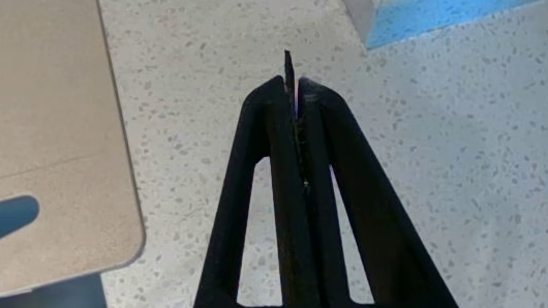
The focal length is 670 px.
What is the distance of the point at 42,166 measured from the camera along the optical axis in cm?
34.9

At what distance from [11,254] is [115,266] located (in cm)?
5.4

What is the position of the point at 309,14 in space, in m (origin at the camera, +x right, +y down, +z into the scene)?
(0.020, -0.082, 0.388)

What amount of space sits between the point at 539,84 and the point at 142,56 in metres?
0.223

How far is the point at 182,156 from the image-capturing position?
0.355m

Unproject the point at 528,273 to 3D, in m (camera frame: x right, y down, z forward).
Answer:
(0.124, 0.058, 0.336)

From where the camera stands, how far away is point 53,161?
1.150 feet

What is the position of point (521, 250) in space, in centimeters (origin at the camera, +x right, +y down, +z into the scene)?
(12.2, 4.8, 34.0)

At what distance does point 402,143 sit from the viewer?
1.181 ft

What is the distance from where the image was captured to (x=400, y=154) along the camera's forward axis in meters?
0.357

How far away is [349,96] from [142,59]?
120mm

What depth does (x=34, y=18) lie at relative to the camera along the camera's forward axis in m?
0.383

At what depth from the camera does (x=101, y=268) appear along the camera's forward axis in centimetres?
32.9

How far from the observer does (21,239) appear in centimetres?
33.4

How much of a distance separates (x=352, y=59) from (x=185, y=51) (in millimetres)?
95

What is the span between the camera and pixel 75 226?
0.337m

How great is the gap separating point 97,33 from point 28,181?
96 mm

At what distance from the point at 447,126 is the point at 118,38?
192 millimetres
